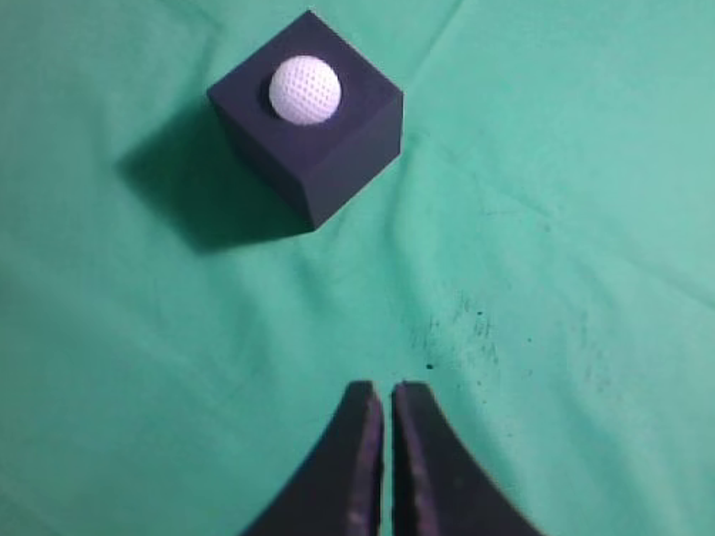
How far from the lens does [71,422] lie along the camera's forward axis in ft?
1.418

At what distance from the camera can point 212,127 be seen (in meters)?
0.490

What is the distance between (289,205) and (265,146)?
0.253ft

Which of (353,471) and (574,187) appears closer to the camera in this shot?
(353,471)

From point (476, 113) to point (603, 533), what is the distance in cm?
27.8

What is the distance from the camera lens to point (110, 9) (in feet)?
1.724

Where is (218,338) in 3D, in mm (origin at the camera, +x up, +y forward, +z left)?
(-44, 443, 86)

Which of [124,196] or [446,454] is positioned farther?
[124,196]

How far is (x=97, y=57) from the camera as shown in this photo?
20.18 inches

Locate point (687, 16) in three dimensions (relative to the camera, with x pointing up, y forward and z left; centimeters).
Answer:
(18.6, 50.3, -24.4)

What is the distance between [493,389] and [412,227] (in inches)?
4.57

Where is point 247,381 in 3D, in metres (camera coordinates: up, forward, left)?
(-0.069, 0.434, 0.067)

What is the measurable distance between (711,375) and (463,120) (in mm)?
228

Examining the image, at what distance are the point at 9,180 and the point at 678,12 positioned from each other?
1.612 ft

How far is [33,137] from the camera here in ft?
1.620

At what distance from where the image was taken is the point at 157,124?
1.617 feet

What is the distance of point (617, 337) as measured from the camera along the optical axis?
1.422ft

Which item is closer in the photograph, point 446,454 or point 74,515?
point 446,454

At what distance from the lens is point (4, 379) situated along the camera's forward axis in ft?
1.451

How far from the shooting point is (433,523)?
0.250ft

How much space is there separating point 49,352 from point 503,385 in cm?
28.0

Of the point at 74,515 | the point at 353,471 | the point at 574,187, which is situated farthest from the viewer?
the point at 574,187

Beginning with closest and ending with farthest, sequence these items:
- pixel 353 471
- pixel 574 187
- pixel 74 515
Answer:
1. pixel 353 471
2. pixel 74 515
3. pixel 574 187
